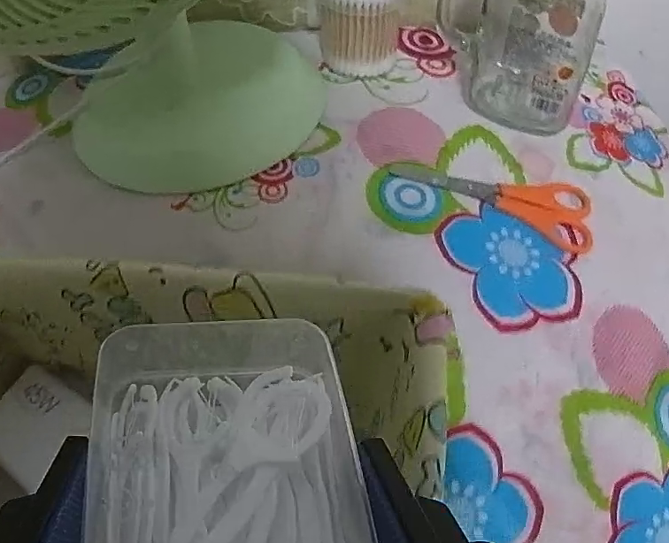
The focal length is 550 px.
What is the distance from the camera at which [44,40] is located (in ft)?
0.671

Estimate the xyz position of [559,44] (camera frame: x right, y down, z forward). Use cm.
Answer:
(13.9, -13.3, 28.5)

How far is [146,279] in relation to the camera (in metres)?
0.164

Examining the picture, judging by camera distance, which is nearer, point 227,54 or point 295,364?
point 295,364

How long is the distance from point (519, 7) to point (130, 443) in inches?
11.80

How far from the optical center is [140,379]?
0.124 m

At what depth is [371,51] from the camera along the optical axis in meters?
0.363

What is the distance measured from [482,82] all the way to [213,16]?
0.219 meters

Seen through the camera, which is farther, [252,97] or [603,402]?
[252,97]

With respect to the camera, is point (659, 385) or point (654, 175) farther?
point (654, 175)

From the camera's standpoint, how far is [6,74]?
15.68 inches

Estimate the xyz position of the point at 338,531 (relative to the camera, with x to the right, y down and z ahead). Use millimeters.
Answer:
(3, 54, 105)

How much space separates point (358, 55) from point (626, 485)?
0.313m

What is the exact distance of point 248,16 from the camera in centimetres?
40.8

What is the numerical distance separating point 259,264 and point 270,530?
192mm

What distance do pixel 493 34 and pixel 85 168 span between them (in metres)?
0.274

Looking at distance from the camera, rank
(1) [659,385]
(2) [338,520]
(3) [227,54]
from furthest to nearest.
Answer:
(3) [227,54]
(1) [659,385]
(2) [338,520]

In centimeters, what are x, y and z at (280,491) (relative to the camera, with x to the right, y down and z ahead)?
(-1.0, 4.6, 10.8)

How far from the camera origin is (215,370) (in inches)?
4.88

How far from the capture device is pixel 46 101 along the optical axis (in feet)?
1.220

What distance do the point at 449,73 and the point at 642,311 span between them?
0.705 ft

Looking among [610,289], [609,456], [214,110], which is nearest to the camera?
[609,456]

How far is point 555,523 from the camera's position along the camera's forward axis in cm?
21.2
